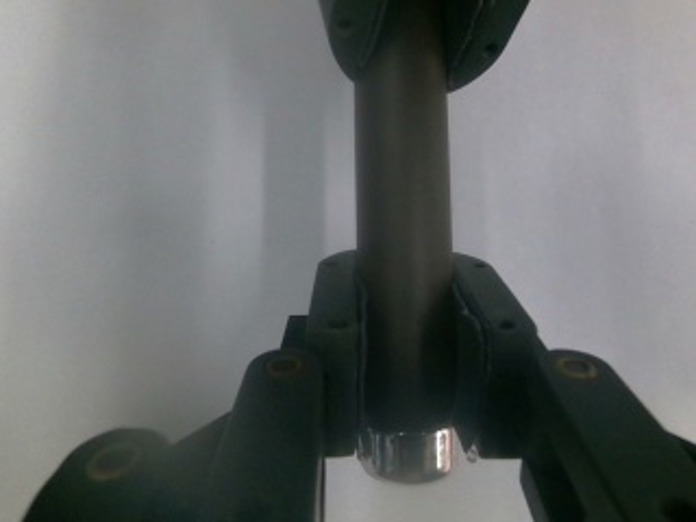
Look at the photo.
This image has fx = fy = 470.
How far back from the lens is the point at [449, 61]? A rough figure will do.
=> around 84 millimetres
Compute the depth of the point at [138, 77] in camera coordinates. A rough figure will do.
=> around 145 millimetres
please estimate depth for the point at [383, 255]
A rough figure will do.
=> around 83 millimetres
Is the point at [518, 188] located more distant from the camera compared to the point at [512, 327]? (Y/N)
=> Y
